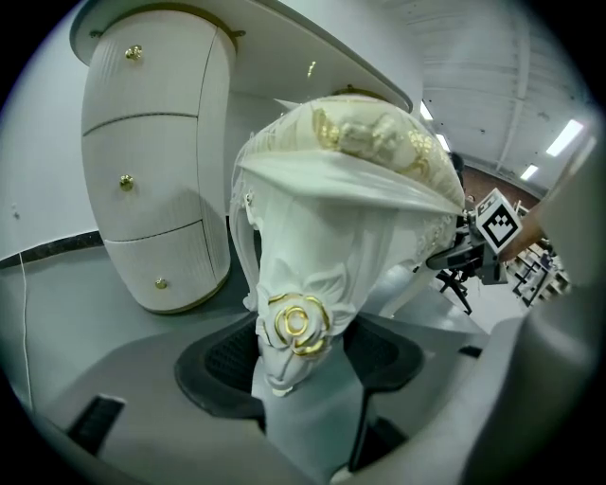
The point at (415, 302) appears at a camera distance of 48 cm.
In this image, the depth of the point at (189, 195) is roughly 26 cm.
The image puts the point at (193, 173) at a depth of 25 cm.
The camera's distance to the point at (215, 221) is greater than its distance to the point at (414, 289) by 12 cm.
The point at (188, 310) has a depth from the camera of 33 cm.
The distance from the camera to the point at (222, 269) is 41 cm.
